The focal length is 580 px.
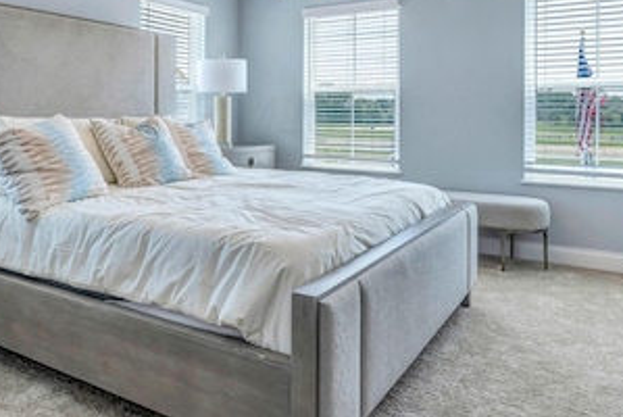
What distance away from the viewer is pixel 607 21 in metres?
4.45

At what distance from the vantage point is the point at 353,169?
542cm

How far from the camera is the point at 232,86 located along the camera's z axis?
15.7 ft

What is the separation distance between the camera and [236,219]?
7.33 feet

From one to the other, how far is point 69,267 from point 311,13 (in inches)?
149

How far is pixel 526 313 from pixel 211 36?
11.2 feet

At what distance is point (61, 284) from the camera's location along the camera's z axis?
233 cm

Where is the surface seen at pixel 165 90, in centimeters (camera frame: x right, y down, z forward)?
(-119, -95, 450)

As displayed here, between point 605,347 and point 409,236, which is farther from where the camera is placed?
point 605,347

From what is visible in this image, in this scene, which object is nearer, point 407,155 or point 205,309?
point 205,309

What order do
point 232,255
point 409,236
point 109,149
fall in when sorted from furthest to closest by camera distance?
point 109,149
point 409,236
point 232,255

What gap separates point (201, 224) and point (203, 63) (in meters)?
2.90

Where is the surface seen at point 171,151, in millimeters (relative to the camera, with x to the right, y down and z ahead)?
(-834, -338, 3331)

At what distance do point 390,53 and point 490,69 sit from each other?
82cm

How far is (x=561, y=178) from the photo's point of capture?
187 inches

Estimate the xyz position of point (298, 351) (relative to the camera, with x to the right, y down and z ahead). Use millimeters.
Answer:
(-54, 395, 1765)

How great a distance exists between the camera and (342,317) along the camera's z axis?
1.85m

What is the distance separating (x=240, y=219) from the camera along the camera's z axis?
2.24 metres

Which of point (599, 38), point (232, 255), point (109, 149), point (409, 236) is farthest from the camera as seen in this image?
point (599, 38)

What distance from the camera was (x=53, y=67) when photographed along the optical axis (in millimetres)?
3416

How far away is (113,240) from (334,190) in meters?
1.29

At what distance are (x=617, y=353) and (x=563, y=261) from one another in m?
1.70

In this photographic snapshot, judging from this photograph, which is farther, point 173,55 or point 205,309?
point 173,55
